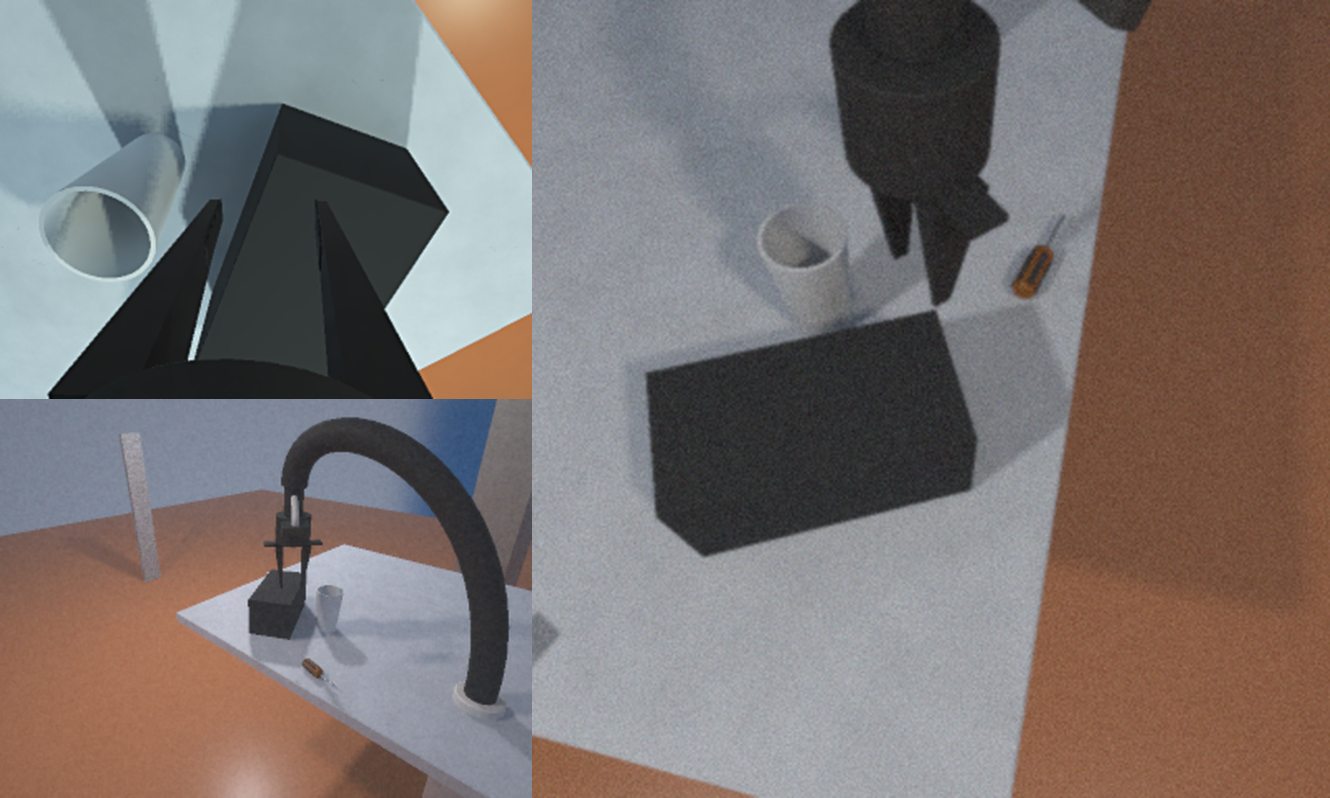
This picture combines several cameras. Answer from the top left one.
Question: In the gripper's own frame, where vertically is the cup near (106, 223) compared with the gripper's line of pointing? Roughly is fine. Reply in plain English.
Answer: 6 cm down in the tool frame.

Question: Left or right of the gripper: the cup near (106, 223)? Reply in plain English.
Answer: Going by the photo, left.

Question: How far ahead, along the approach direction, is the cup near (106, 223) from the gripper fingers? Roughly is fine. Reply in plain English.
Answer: Looks like 8 cm.

